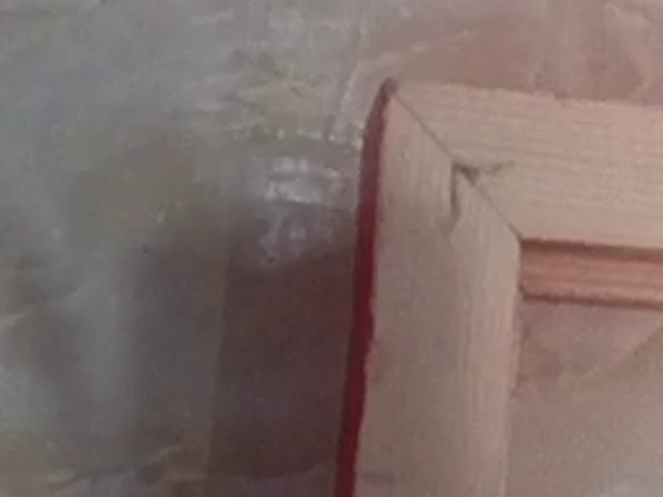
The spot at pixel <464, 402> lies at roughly 0.084 m from the camera.
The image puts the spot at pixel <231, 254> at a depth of 0.110 m.
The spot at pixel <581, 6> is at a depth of 0.116 m.
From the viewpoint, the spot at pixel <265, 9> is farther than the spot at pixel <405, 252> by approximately 0.030 m.
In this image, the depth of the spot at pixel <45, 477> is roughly 0.106 m.
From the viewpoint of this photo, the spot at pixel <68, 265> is 0.109 m away.
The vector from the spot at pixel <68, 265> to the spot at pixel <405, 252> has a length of 0.047 m.
